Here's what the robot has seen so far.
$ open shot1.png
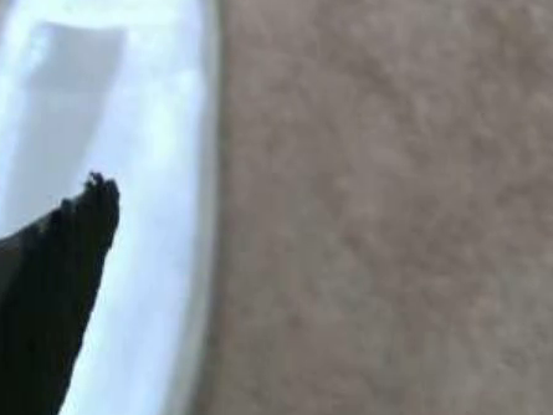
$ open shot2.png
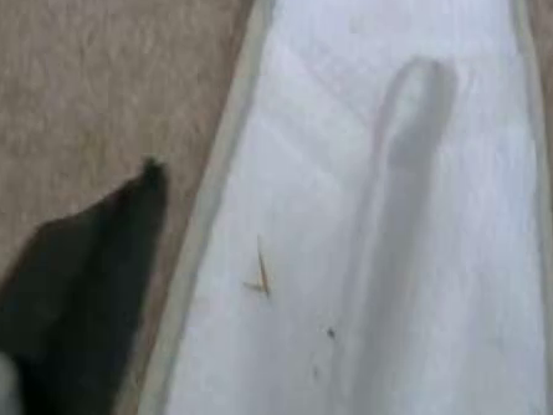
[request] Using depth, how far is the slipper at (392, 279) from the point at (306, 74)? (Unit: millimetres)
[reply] ~53 millimetres
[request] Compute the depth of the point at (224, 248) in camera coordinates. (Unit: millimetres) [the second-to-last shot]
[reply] ~251 millimetres
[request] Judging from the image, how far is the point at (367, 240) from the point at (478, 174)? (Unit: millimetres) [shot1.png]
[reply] ~59 millimetres
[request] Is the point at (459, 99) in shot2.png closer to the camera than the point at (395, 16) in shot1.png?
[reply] yes
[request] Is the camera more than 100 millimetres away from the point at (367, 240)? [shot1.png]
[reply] yes
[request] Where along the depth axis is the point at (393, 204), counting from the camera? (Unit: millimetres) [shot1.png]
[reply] ~264 millimetres
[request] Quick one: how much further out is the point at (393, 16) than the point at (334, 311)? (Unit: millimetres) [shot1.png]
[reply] ~40 millimetres
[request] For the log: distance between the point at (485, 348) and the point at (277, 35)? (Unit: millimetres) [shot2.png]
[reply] ~91 millimetres
